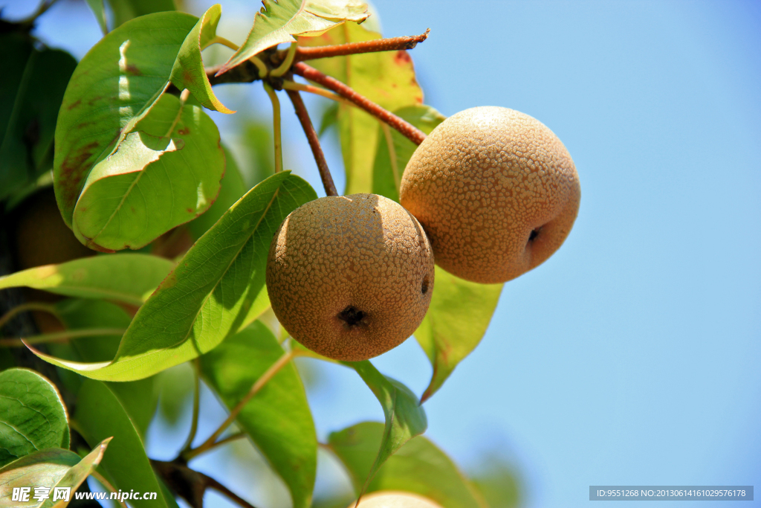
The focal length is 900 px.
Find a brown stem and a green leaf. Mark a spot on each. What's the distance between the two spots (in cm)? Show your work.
Brown stem: at (360, 46), depth ≈ 34.6 cm
Green leaf: at (205, 288), depth ≈ 31.9 cm
Difference in the image plane ≈ 10.7 cm
Depth difference = 34.6 − 31.9 = 2.7 cm
Total distance = √(difference in the image plane² + depth difference²) = √(10.7² + 2.7²) = 11.0 cm
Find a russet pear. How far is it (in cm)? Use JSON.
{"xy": [493, 193], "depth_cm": 32.5}
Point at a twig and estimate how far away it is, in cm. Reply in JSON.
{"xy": [360, 101], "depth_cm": 36.3}
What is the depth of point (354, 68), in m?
0.447
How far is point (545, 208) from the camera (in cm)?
33.0
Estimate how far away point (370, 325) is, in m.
0.309
